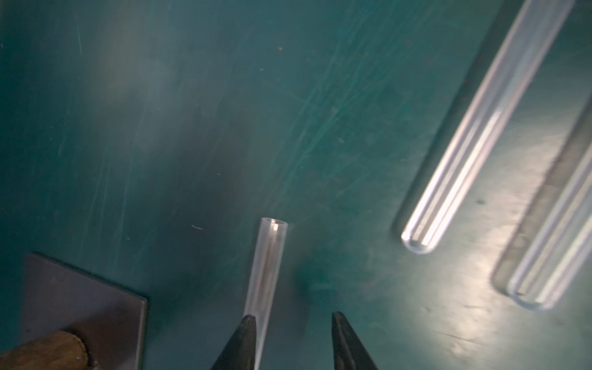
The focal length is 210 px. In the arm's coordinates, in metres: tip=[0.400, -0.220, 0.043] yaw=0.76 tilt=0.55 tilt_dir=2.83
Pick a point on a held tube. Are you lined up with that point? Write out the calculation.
Held tube: pixel (265, 273)
Going straight down, the gripper lands at: (305, 293)
Error right in the image ~ -0.025 m
Error up in the image ~ 0.010 m
Image right, in the arm's axes = (cos(yaw), sin(yaw)) = (cos(0.76), sin(0.76)) = (0.725, 0.689)
Image up, in the arm's axes = (-sin(yaw), cos(yaw)) = (-0.689, 0.725)
Move = error right * image right + error up * image up = -0.025 * (0.725, 0.689) + 0.010 * (-0.689, 0.725) = (-0.025, -0.010) m
New position = tip + move = (0.400, -0.220) + (-0.025, -0.010) = (0.375, -0.230) m
Distance to move = sqrt((-0.025)**2 + (-0.010)**2) = 0.027 m
Lined up (within 0.02 m)? 0.027 >= 0.02, so no
